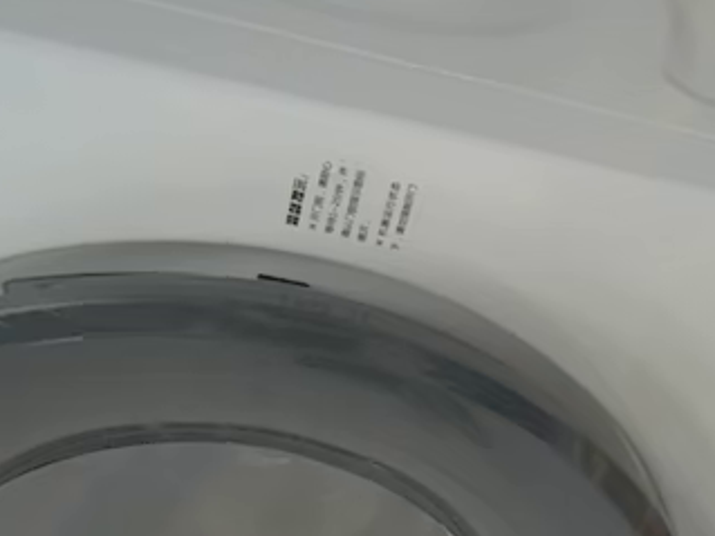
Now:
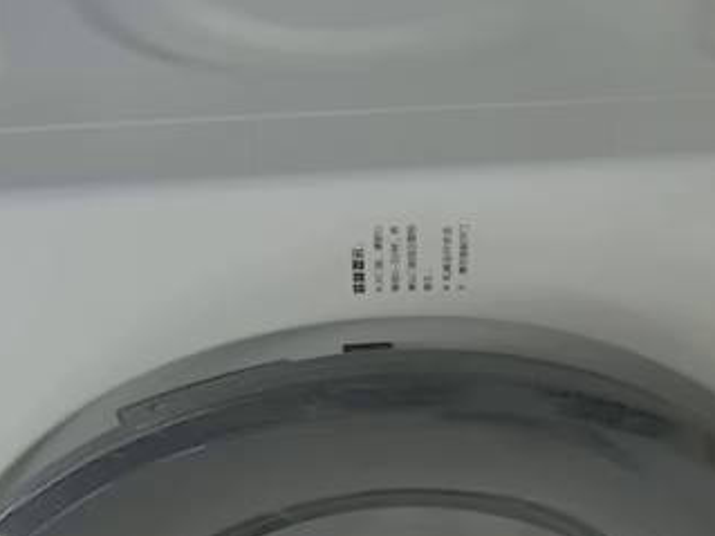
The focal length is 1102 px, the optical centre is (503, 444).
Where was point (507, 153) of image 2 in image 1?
[468, 127]
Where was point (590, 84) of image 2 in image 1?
[559, 84]
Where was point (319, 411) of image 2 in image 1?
[218, 332]
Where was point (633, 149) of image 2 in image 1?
[589, 156]
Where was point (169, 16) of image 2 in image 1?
out of view
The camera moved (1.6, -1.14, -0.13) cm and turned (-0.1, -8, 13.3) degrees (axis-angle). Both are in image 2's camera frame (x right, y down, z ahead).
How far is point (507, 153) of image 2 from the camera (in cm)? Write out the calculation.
Same point in image 1: (468, 127)
Lens distortion: small
Corrected for the turn = (468, 127) rotated by (0.1, 8, -13.3) degrees = (548, 123)
Shift in x = 548 - 507 = 41 px
Pixels from centre = 548 - 503 = 45 px
Depth = (focal length * move right - pixels from centre * move ahead) / shift = (1102 * 1.6 - 45 * (-0.13)) / 41 = (1763.2 - (-5.85)) / 41 = 1769.05 / 41 = 43.1 cm
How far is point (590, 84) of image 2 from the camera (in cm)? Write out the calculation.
Same point in image 1: (559, 84)
Lens distortion: small
Corrected for the turn = (559, 84) rotated by (0.1, 8, -13.3) degrees = (628, 57)
Shift in x = 628 - 590 = 38 px
Pixels from centre = 628 - 503 = 125 px
Depth = (focal length * move right - pixels from centre * move ahead) / shift = (1102 * 1.6 - 125 * (-0.13)) / 38 = (1763.2 - (-16.25)) / 38 = 1779.45 / 38 = 46.8 cm
